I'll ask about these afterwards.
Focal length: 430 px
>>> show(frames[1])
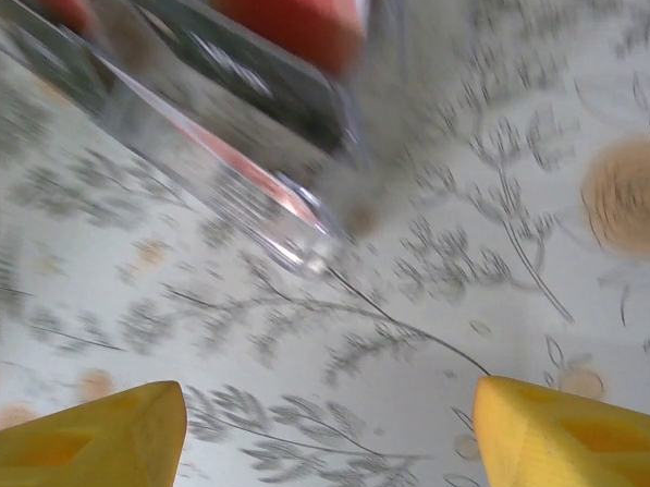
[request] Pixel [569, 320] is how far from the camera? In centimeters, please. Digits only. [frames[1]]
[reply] 14.1
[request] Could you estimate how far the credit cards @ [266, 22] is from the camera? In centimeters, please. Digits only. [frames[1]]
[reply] 10.4
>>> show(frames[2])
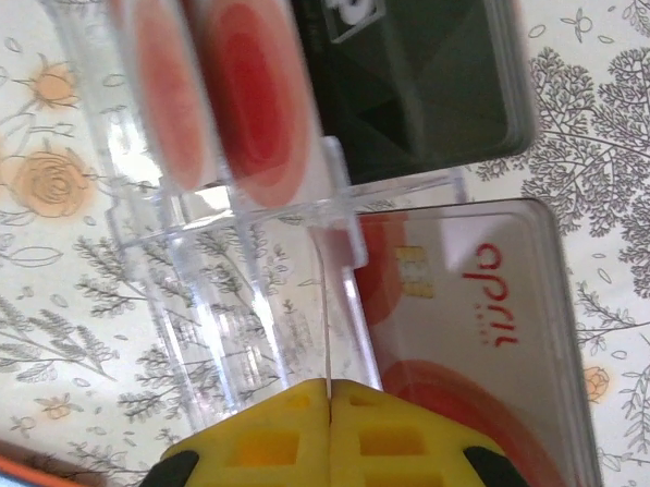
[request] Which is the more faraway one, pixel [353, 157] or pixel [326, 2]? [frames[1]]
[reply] pixel [353, 157]
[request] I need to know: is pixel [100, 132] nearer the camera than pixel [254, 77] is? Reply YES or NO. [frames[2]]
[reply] NO.
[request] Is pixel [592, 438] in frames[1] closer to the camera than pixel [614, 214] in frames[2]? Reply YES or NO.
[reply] YES.
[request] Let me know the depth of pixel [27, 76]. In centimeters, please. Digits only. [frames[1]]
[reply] 22.1
